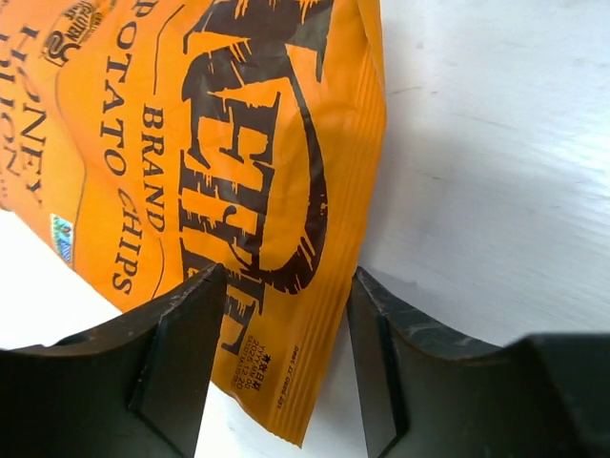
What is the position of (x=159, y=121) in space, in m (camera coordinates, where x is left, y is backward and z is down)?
(0.054, -0.145, -0.043)

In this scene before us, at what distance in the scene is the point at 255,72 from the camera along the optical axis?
0.421 feet

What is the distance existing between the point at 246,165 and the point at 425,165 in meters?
0.06

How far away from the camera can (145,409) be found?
0.08 meters

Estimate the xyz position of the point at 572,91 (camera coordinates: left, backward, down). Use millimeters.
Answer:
(-83, -111, -42)

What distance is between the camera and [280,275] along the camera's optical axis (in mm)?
135

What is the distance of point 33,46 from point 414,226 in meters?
0.20

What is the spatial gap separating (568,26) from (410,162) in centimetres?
6.0

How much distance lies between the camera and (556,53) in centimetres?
11.3

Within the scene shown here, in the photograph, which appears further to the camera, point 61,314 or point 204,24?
point 61,314

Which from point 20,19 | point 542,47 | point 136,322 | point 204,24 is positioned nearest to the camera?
point 136,322

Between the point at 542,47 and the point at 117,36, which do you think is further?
the point at 117,36

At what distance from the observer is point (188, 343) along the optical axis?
10.5 centimetres

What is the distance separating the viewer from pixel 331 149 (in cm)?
12.5

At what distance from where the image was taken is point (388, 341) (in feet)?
0.27

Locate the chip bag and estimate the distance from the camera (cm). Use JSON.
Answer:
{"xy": [219, 144], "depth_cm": 13.5}

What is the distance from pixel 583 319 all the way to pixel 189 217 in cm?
13.8

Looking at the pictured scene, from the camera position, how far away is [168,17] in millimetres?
143
